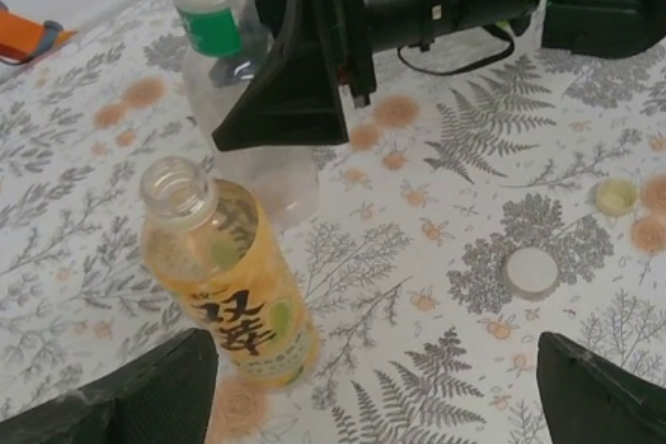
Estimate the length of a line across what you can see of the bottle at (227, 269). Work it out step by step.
Physical size: about 5.7 cm
Opposite edges: (184, 308), (270, 233)
Size in pixels = sqrt((270 - 184)^2 + (308 - 233)^2) = 114 px
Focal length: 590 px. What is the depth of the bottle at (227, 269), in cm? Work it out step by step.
Distance = focal length * physical size / size in pixels = 590 * 5.7 / 114 = 29.5 cm
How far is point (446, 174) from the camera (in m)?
0.498
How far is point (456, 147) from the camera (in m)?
0.510
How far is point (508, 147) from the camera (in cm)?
50.5
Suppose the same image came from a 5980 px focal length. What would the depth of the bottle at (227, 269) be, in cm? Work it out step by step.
Distance = focal length * physical size / size in pixels = 5980 * 5.7 / 114 = 299.0 cm
